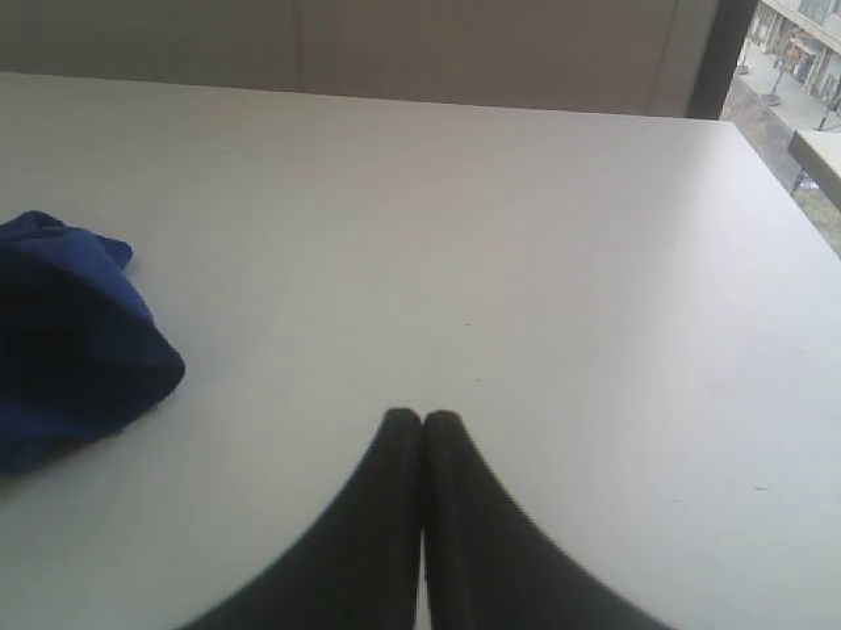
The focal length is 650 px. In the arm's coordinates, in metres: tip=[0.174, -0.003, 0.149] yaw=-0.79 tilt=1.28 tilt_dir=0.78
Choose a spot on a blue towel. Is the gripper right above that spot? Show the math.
Blue towel: pixel (66, 347)
Spot straight below the gripper: below the picture
Error right in the picture: about -0.169 m
Error up in the picture: about 0.160 m
Picture right, in the arm's axes = (cos(yaw), sin(yaw)) = (cos(-0.79), sin(-0.79)) = (0.704, -0.710)
Picture up, in the arm's axes = (-sin(yaw), cos(yaw)) = (0.710, 0.704)
Move = error right * picture right + error up * picture up = -0.169 * (0.704, -0.710) + 0.160 * (0.710, 0.704) = (-0.005, 0.233) m
Goal = tip + move = (0.174, -0.003) + (-0.005, 0.233) = (0.169, 0.230) m
Distance to move = sqrt((-0.005)^2 + 0.233^2) = 0.233 m
Lined up (within 0.02 m)? 0.233 >= 0.02, so no
